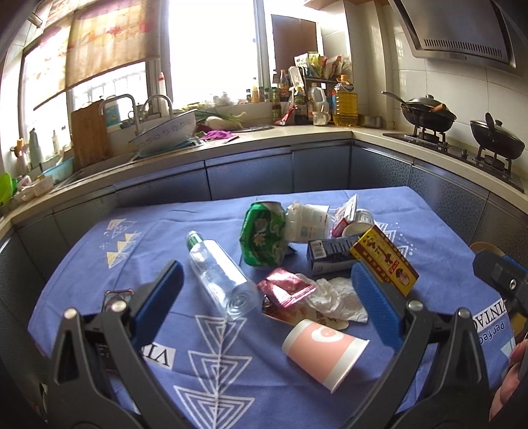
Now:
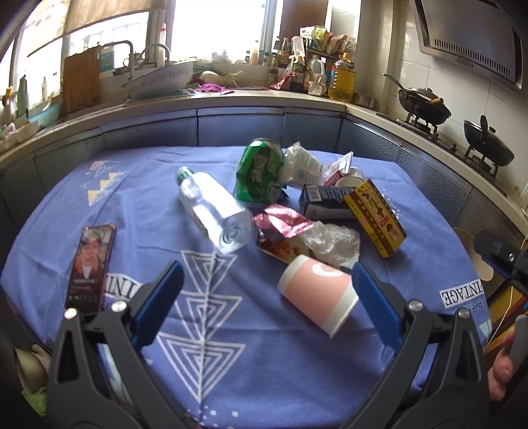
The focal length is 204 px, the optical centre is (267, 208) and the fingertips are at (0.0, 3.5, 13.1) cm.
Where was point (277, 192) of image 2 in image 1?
[283, 251]
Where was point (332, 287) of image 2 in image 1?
[331, 350]
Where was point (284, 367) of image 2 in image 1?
[290, 416]
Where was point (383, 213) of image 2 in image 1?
[392, 258]
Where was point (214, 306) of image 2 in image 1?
[226, 365]
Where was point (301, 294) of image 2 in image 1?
[302, 357]
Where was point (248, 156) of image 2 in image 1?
[249, 222]
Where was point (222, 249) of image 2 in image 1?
[231, 315]
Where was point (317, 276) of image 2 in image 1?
[316, 342]
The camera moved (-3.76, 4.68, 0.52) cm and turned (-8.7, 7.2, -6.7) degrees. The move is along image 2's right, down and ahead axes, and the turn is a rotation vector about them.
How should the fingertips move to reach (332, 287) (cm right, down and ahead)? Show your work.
Same point in image 1: (331, 350)
Lens distortion: too large to triangulate
Depth ≈ 18.0 cm
Right of the camera ≈ 6.3 cm
Down from the camera ≈ 7.6 cm
Offset = (right, down, depth) - fingertips = (6.3, 7.6, 18.0) - (0.0, 3.5, 13.1) = (6.3, 4.1, 4.9) cm
Would closing now pinch that exact spot? no
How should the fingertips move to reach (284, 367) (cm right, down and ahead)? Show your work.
Same point in image 1: (290, 416)
Lens distortion: too large to triangulate
Depth ≈ 16.5 cm
Right of the camera ≈ 1.8 cm
Down from the camera ≈ 16.6 cm
Offset = (right, down, depth) - fingertips = (1.8, 16.6, 16.5) - (0.0, 3.5, 13.1) = (1.8, 13.1, 3.4) cm
Would closing now pinch that exact spot? no
